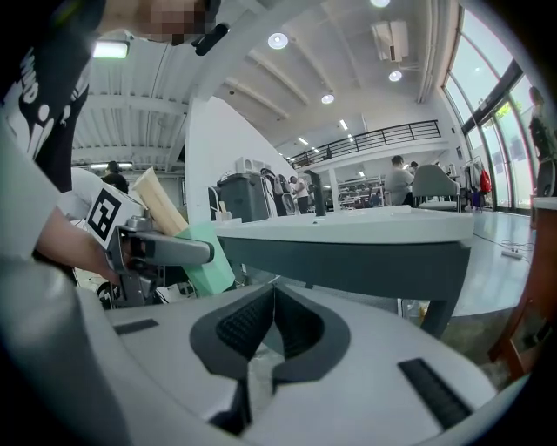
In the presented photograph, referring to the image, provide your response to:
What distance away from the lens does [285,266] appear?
0.242 meters

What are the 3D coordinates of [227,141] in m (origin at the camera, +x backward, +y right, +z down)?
(-2.595, -1.131, -1.724)

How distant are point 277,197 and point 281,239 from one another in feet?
7.187

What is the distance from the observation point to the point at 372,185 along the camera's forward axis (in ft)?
14.488

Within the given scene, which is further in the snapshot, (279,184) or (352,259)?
(279,184)

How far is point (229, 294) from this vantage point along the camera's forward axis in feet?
0.266

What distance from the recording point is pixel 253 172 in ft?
9.678

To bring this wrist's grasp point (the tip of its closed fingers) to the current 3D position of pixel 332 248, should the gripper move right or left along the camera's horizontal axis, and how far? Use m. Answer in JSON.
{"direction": "right", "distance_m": 0.084}

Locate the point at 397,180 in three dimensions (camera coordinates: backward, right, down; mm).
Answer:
(-1631, 1896, -603)

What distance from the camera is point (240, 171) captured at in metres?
2.780

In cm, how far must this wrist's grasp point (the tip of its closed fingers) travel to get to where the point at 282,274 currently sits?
15.7

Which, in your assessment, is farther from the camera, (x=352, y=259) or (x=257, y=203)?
(x=257, y=203)

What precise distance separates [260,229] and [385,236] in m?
0.213

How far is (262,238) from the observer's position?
267mm

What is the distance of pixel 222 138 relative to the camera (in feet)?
8.150

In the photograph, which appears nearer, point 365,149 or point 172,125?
point 172,125

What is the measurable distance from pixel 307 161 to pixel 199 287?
267.15 inches

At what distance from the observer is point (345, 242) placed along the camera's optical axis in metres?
0.164

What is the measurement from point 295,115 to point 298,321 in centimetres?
695.8

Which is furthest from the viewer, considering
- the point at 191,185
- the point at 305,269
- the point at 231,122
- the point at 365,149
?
the point at 365,149

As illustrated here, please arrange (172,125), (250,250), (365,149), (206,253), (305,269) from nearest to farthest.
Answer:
(206,253), (305,269), (250,250), (172,125), (365,149)

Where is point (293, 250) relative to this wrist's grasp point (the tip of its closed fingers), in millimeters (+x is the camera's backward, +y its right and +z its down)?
(-116, 34, 2)

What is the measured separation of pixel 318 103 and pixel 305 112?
0.714m

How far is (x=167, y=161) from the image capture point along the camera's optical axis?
297.3 centimetres

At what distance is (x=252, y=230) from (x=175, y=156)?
162.31 inches

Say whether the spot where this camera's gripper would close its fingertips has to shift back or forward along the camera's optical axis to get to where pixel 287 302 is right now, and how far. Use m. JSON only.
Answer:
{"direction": "back", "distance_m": 0.023}

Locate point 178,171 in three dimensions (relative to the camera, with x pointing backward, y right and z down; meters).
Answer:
(-3.692, -3.356, -1.604)
